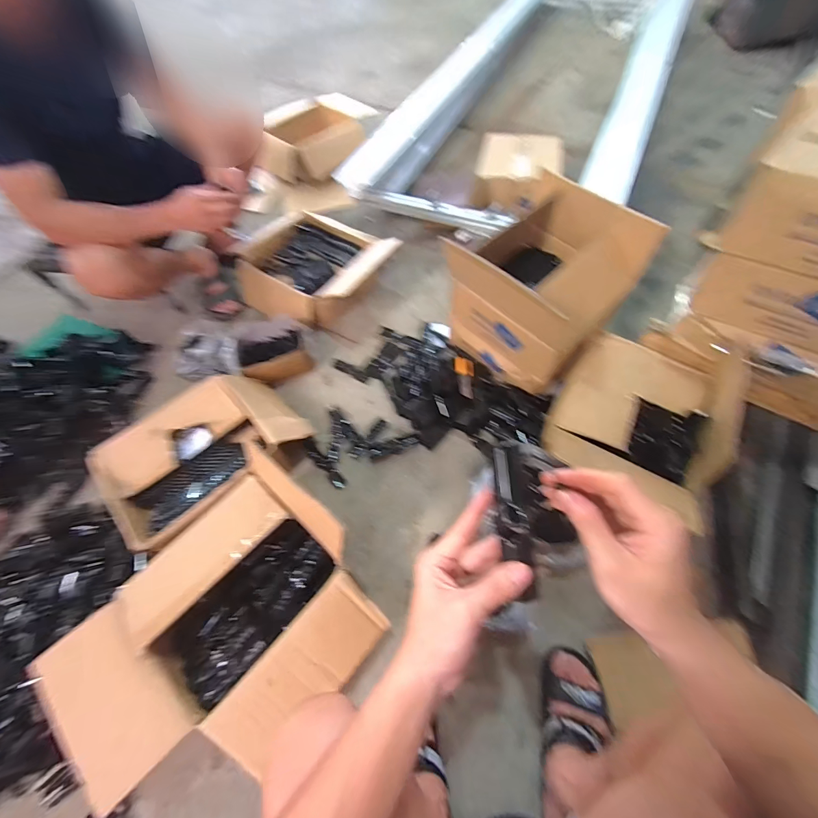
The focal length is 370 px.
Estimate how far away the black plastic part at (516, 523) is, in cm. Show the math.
Edges: (510, 443), (519, 600)
Real span ≈ 13.5 cm
Apparent span = √((519 - 510)² + (600 - 443)²) = 157 px
Distance = focal length × real span / apparent span = 370 × 13.5 / 157 = 31.8 cm
